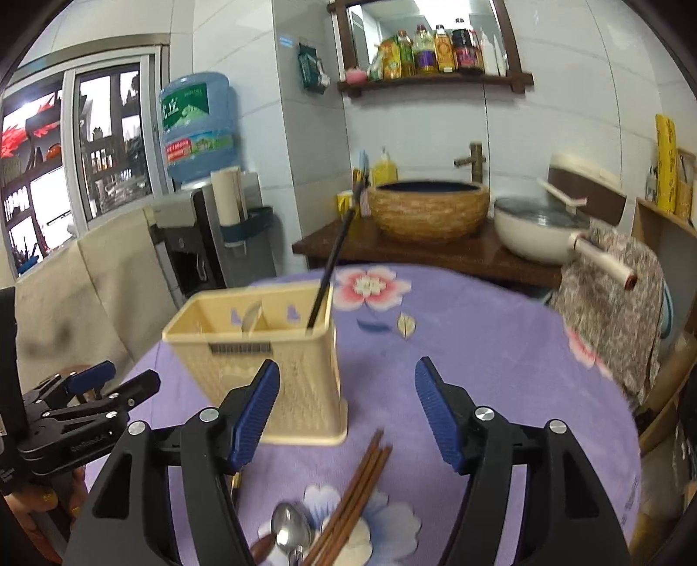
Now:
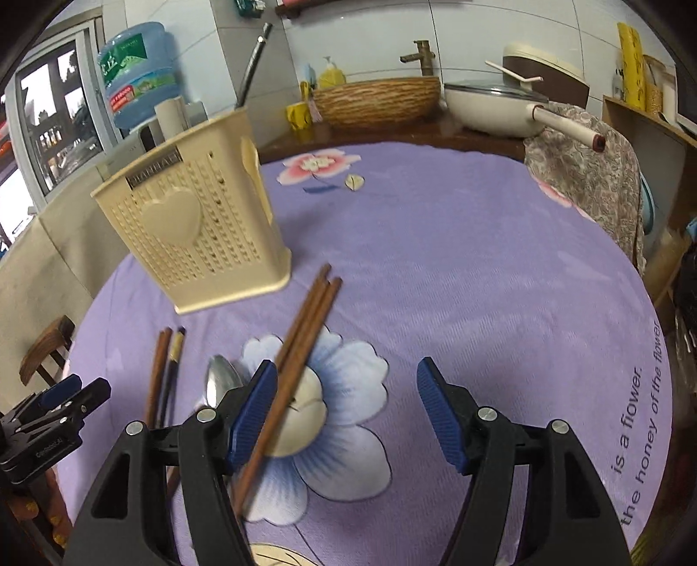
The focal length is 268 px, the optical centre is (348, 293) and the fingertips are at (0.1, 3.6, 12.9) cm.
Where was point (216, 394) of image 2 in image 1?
[286, 536]
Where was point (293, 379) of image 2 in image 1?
[349, 527]
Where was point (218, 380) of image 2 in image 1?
[286, 523]
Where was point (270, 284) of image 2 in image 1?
[329, 437]
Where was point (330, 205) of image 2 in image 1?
[383, 354]
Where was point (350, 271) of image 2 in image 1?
[399, 438]
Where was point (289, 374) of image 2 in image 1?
[346, 524]
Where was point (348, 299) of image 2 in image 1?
[396, 464]
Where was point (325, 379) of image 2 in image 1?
[373, 529]
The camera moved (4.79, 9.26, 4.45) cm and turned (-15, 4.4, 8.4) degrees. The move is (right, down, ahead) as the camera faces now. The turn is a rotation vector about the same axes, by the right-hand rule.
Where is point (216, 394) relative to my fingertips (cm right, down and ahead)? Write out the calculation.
In image 1: (286, 536)
Lens distortion: too large to triangulate
Depth ≈ 14.8 cm
Right of the camera ≈ -8.5 cm
Down from the camera ≈ 6.5 cm
From the fingertips = (right, down, depth) − fingertips = (-8.5, 6.5, 14.8) − (0.1, 3.6, 12.9) = (-8.6, 2.9, 1.9) cm
Between the fingers? no
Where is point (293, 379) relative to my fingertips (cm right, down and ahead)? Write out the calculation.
In image 1: (349, 527)
Lens distortion: too large to triangulate
Depth ≈ 16.4 cm
Right of the camera ≈ -3.5 cm
Down from the camera ≈ 5.5 cm
From the fingertips = (right, down, depth) − fingertips = (-3.5, 5.5, 16.4) − (0.1, 3.6, 12.9) = (-3.6, 1.9, 3.5) cm
Between the fingers? no
